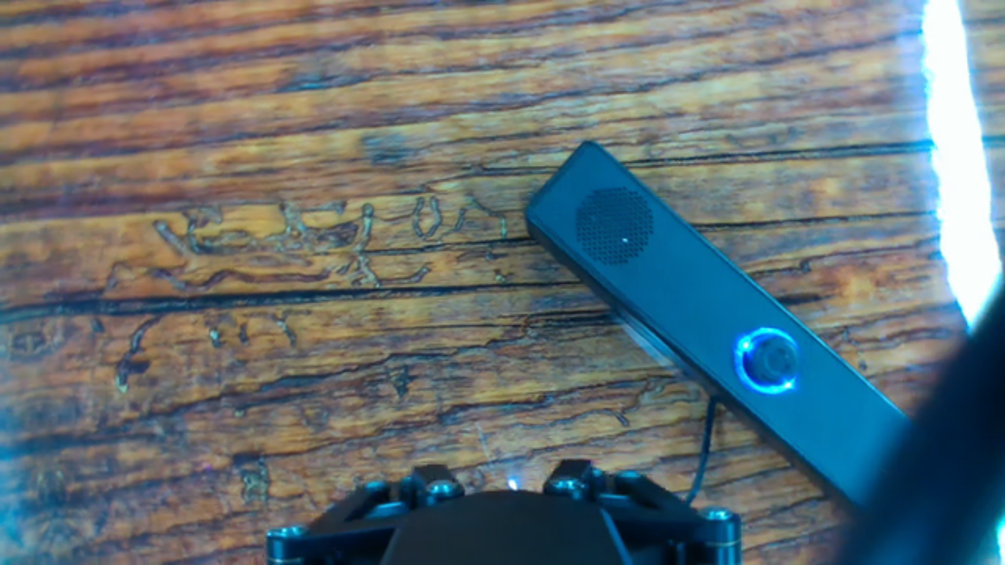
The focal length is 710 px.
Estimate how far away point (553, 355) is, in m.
0.448
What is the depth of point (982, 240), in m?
0.456
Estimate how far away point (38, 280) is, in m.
0.439
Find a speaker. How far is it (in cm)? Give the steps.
Location: (707, 320)
Edges: (548, 181), (875, 469)
Apparent size = √((875 − 548)² + (469 − 181)²) = 436 px
Actual size ≈ 24.3 cm
Depth = focal length × actual size / apparent size = 710 × 24.3 / 436 = 39.6 cm
